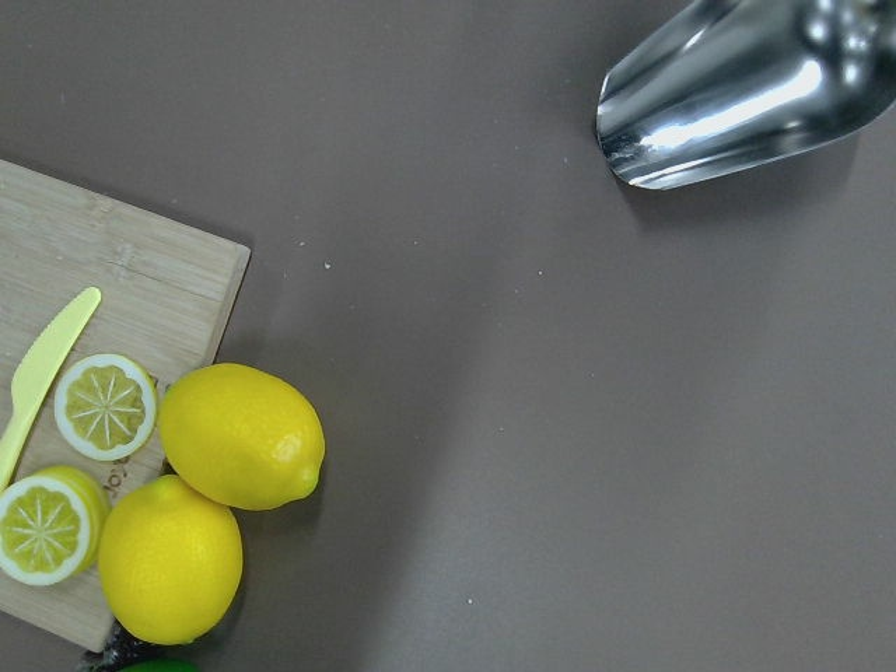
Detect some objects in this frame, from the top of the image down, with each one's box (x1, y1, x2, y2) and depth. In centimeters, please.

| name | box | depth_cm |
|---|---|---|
| metal scoop | [596, 0, 896, 189] | 32.7 |
| wooden cutting board | [0, 161, 249, 651] | 35.8 |
| yellow plastic knife | [0, 287, 101, 491] | 35.2 |
| lemon slice | [55, 354, 157, 461] | 35.0 |
| yellow lemon | [158, 363, 325, 510] | 30.8 |
| lemon slice | [0, 466, 109, 585] | 34.5 |
| yellow lemon | [98, 475, 242, 645] | 31.3 |

